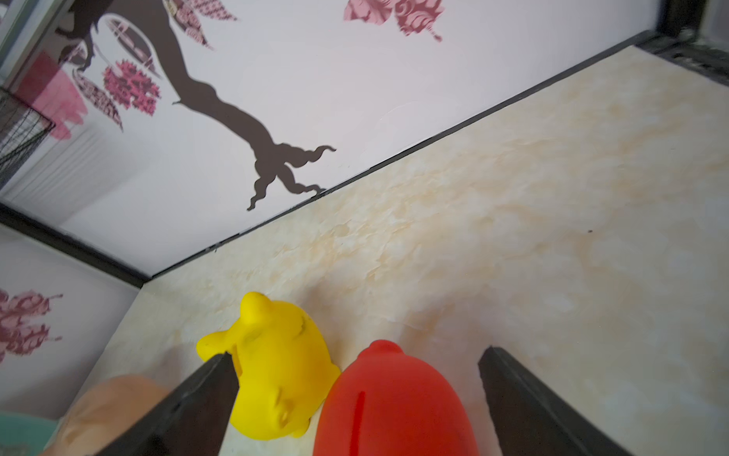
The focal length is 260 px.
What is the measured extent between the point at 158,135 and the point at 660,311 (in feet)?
2.29

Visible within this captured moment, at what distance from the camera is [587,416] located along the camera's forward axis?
183 mm

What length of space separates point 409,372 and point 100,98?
2.035 ft

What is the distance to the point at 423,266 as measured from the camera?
12.27 inches

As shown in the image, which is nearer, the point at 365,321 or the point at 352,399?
the point at 352,399

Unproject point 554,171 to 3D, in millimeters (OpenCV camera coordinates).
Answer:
(212, -60, 297)

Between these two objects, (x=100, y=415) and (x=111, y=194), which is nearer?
(x=100, y=415)

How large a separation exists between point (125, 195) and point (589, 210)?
2.666 ft

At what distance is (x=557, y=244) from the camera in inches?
9.95

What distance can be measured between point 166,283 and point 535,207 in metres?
0.80

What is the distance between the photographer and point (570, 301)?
0.22 m

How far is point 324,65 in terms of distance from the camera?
0.41 meters

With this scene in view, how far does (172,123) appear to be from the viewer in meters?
0.47

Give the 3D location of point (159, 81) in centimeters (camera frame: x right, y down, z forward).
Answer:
(-33.8, -22.5, 41.4)

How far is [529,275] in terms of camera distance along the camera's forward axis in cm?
25.0

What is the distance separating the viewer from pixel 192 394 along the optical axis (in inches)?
2.94

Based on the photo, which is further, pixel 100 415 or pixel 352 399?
pixel 100 415
